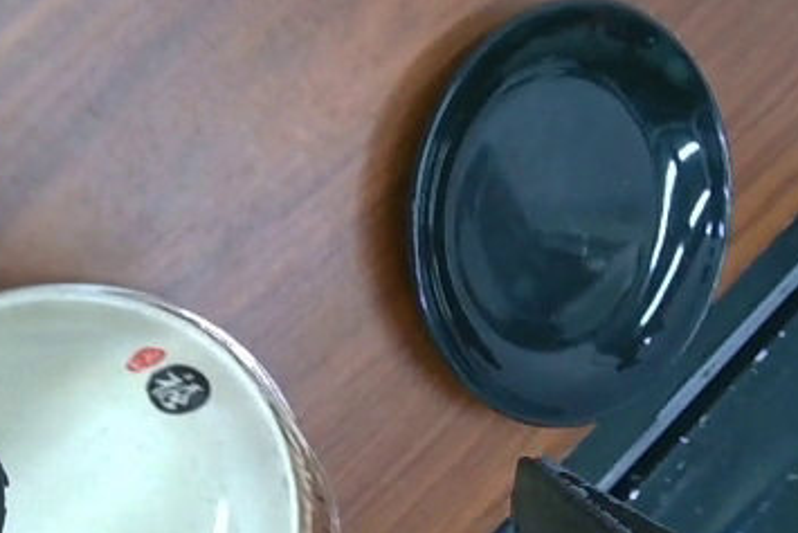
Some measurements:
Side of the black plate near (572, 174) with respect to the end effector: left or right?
I'm going with right.

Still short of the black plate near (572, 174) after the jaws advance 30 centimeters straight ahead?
nope

